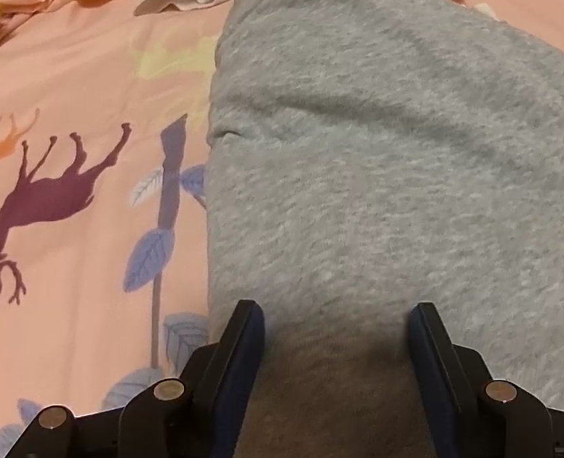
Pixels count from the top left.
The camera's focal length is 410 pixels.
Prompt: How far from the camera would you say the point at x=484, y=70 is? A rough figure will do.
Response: roughly 6 inches

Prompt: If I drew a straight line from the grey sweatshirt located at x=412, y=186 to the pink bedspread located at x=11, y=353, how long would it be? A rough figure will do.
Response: roughly 7 inches

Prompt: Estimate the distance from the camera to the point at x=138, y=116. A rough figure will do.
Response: roughly 9 inches

